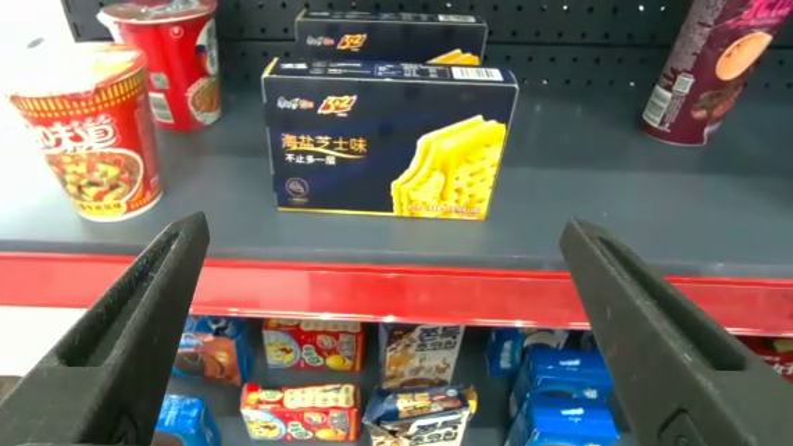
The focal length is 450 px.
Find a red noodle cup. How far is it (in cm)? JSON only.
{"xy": [81, 104], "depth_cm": 25.4}
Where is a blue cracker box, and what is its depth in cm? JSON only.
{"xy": [386, 129], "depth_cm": 27.4}
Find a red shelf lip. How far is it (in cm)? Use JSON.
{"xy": [263, 289], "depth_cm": 28.6}
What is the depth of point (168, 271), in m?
0.100
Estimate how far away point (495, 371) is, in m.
0.649
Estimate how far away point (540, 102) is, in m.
0.463
